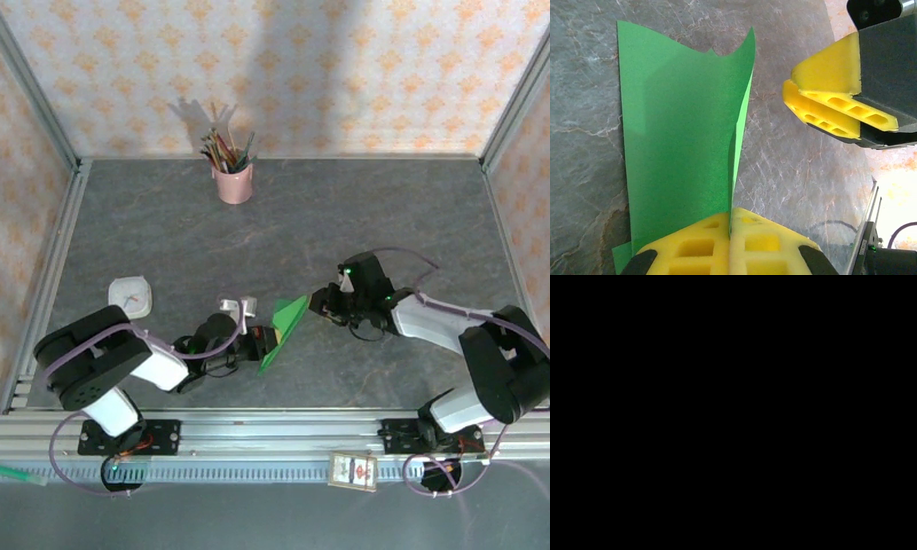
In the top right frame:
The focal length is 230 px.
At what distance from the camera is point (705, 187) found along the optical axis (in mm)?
126

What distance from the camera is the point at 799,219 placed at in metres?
0.211

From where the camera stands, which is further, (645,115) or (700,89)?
(700,89)

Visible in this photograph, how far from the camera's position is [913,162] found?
0.553 meters

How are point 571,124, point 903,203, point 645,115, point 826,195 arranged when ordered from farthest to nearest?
point 903,203 > point 826,195 > point 645,115 > point 571,124

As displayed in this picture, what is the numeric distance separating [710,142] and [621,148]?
52 millimetres

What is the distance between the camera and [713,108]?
144 millimetres

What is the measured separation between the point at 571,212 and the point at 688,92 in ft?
0.268

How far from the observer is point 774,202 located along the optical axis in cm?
18.3

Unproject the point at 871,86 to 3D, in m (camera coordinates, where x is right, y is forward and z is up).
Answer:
(0.070, 0.111, 0.026)

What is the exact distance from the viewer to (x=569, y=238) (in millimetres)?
76

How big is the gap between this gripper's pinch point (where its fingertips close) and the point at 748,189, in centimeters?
6.7

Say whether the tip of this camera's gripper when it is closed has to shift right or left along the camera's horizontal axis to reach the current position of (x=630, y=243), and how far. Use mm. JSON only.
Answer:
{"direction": "left", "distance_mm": 42}

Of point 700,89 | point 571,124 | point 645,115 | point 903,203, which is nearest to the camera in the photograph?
point 571,124

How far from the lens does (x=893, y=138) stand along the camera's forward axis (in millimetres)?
152

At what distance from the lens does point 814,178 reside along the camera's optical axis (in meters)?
0.260

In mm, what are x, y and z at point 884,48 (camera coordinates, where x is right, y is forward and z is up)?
(77, 113, 45)

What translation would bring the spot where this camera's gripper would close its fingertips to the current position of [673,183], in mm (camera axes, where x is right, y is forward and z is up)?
(-29, 18, 12)

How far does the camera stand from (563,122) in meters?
0.082

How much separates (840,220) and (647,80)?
0.301m

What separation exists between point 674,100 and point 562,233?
0.248 feet

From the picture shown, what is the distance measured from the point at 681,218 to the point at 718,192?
1.12 inches

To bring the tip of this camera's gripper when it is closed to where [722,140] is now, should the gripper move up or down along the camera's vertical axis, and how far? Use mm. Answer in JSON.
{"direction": "up", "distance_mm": 33}

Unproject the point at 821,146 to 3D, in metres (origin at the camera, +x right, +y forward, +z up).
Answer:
(0.124, 0.305, -0.012)

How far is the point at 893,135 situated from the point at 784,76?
13.3 centimetres

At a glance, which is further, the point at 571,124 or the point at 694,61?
the point at 694,61

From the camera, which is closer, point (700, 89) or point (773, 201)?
point (700, 89)
